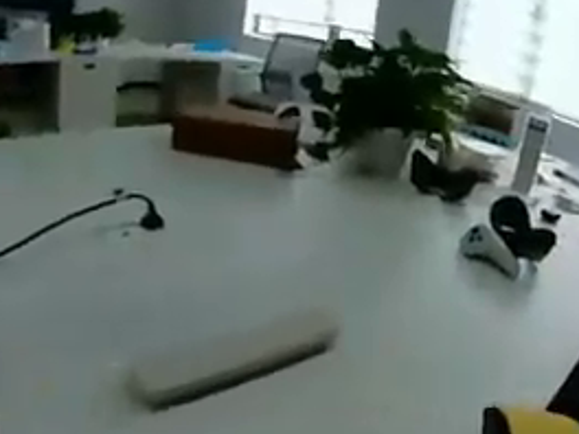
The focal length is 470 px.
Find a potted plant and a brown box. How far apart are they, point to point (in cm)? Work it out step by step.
Potted plant: pixel (393, 97), depth: about 107.8 cm
Brown box: pixel (226, 132), depth: about 109.2 cm
Gap across the image: about 41.4 cm
Depth gap = 109.2 - 107.8 = 1.4 cm
Distance = sqrt(gap across the image^2 + depth gap^2) = sqrt(41.4^2 + 1.4^2) = 41.4 cm
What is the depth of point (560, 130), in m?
2.184
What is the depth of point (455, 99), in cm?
106.9
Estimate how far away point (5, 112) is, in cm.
411.8
